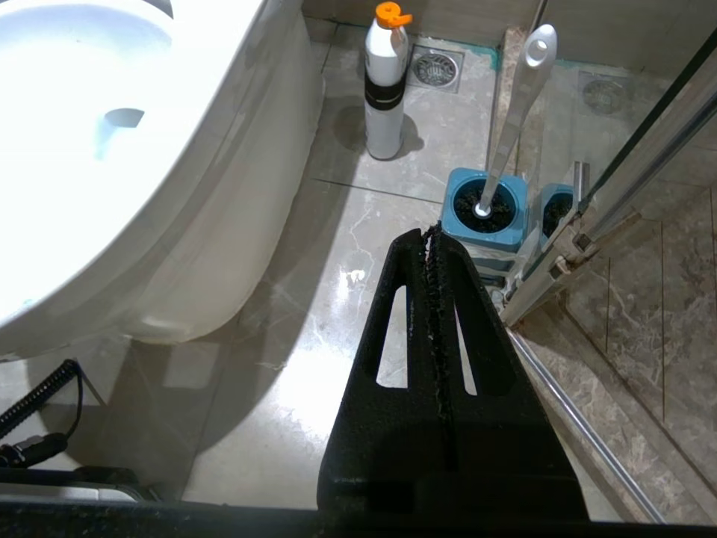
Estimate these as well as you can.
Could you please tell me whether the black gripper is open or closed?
It is closed.
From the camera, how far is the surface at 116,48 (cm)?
54.7 cm
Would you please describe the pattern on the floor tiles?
The grey floor tiles have a marble-like pattern with pale veins.
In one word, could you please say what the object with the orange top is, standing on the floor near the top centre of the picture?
Bottle
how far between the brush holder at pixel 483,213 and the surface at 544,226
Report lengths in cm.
11.0 cm
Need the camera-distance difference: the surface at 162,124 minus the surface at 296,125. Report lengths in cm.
-38.5 cm
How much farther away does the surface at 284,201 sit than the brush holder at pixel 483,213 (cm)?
17.9 cm
